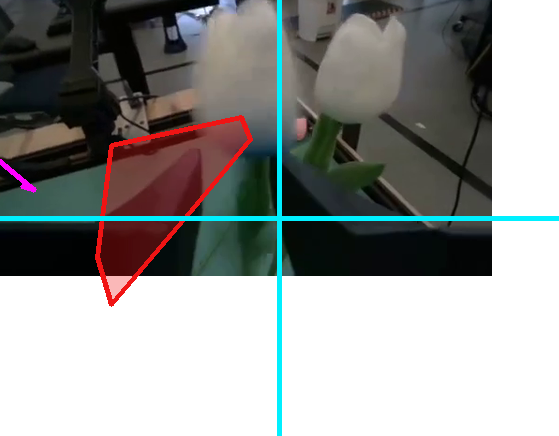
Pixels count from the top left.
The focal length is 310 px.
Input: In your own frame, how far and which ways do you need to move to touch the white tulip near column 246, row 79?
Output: Right: 1 mm, then up: 31 mm, then back: 6 mm.
